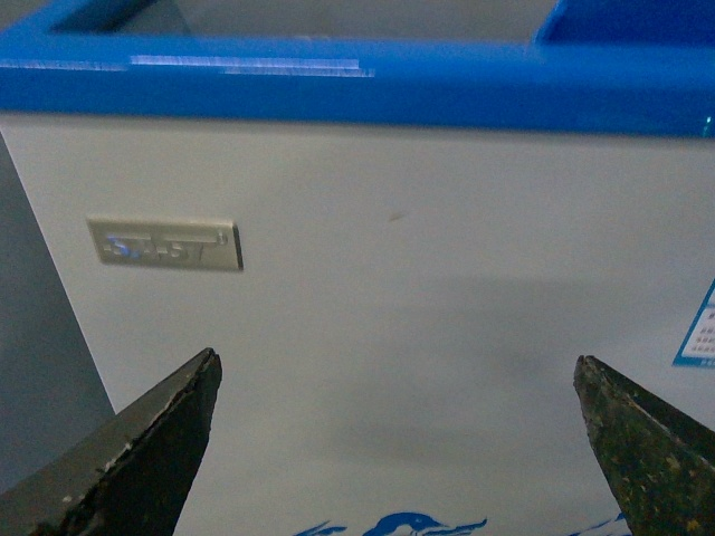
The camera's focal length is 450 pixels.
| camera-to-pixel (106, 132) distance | 19 cm |
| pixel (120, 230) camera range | 21 cm |
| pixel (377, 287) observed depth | 21 cm |
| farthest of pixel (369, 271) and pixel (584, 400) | pixel (369, 271) |
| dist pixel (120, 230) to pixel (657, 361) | 27 cm |
